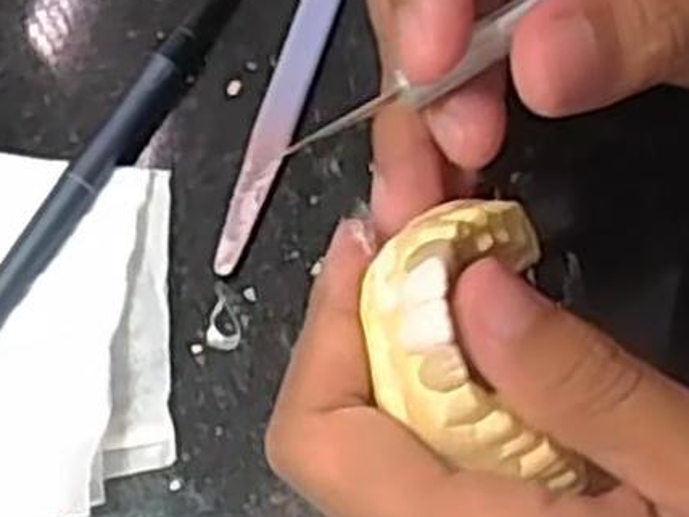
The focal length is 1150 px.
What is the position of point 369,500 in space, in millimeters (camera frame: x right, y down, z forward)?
(4, 39, 184)

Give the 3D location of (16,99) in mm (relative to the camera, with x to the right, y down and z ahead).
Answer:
(-80, -39, 286)

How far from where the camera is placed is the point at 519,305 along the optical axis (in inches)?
7.39

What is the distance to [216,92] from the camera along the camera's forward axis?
0.28 m

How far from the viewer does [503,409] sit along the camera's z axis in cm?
18.8

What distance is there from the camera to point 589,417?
7.31 inches

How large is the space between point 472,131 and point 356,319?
1.51 inches

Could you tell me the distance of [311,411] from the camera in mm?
190

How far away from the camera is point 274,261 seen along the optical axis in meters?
0.27

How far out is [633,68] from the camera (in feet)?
0.60

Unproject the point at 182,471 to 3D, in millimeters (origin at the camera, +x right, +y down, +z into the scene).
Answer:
(-35, 46, 254)

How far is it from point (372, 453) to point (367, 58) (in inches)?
4.83

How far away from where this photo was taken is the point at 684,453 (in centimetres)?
18.2

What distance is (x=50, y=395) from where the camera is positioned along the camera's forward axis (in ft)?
0.83

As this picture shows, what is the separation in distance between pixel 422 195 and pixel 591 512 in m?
0.07
